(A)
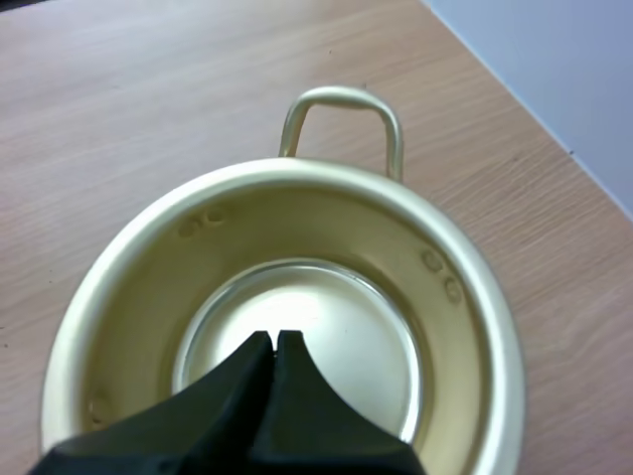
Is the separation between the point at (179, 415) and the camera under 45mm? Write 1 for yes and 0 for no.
0
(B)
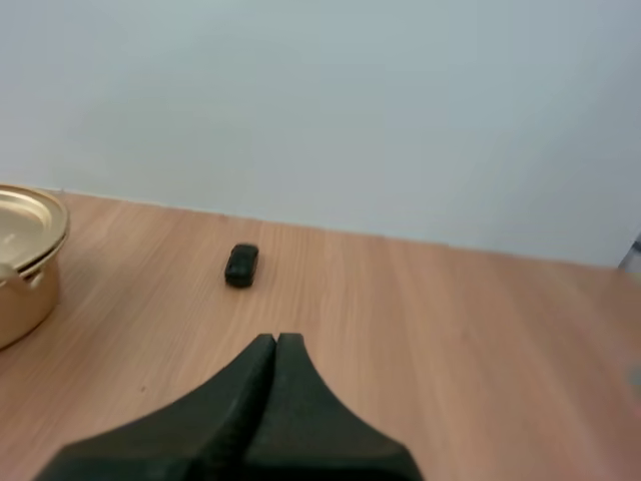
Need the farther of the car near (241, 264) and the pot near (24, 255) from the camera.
car
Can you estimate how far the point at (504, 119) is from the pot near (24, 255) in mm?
461
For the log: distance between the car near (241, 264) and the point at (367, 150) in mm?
198
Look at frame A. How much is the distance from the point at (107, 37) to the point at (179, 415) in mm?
364
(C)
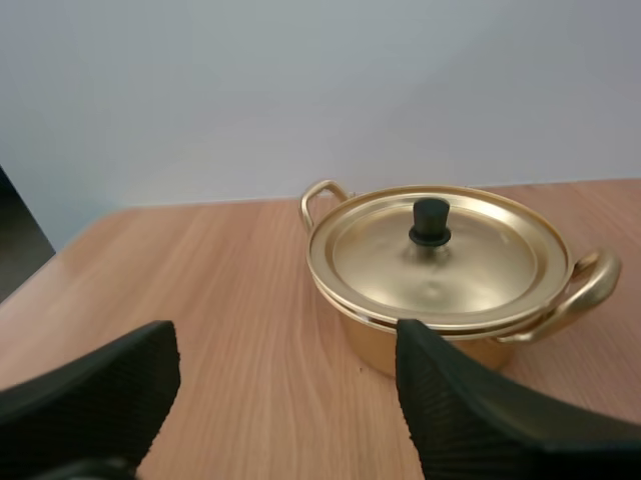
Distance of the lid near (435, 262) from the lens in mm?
244
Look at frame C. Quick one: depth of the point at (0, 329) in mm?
340
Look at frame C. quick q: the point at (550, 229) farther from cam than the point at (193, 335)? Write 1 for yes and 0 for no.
0
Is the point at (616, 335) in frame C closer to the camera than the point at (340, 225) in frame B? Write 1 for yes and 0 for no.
1
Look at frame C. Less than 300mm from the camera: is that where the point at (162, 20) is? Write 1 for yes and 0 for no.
0
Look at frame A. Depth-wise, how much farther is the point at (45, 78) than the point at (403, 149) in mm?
45
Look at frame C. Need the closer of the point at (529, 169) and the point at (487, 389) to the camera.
point at (487, 389)
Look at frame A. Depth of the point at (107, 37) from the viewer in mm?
328
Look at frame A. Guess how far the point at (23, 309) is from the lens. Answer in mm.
219
